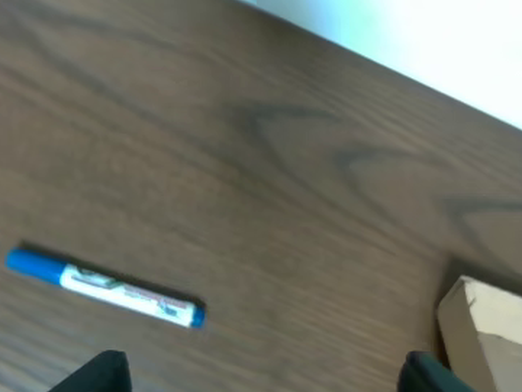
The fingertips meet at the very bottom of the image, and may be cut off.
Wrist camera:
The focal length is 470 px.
What is the fingertip distance to the blue-capped marker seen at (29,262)?
[1] 0.272 meters
[2] 0.505 meters
Answer: 1
